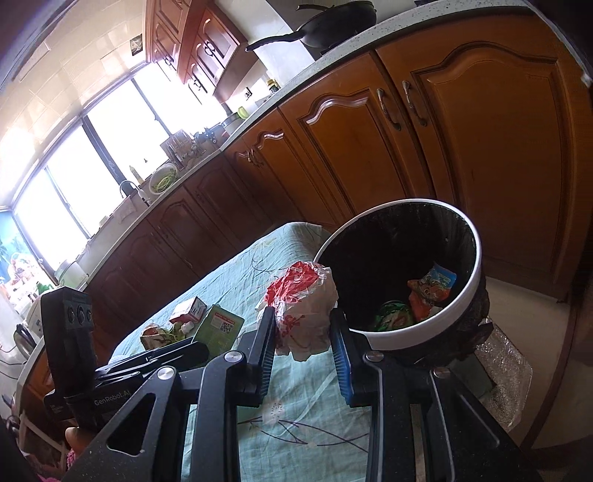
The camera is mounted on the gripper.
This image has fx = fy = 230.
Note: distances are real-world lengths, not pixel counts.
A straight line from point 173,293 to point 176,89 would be 196.8 cm long.
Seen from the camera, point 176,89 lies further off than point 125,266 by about 34.2 cm.
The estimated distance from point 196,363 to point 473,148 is 57.2 cm.
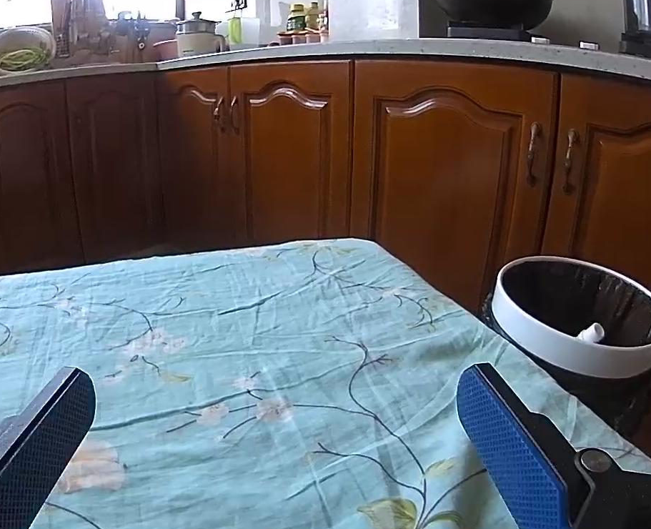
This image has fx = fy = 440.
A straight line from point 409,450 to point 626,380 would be 21.3 cm long.
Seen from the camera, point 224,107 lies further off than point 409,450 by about 96.4 cm.
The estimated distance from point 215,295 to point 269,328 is 8.5 cm.
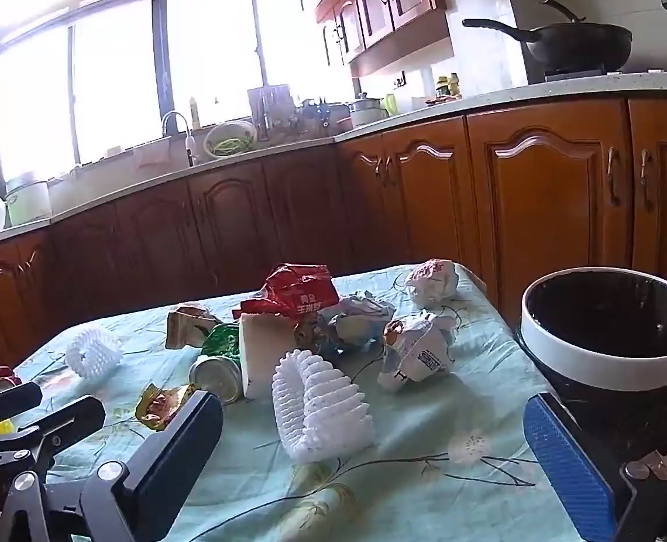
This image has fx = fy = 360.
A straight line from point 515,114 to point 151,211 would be 140.3 cm long.
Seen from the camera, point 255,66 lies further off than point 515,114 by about 136.5 cm.
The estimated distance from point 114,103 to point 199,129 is 68.7 cm.
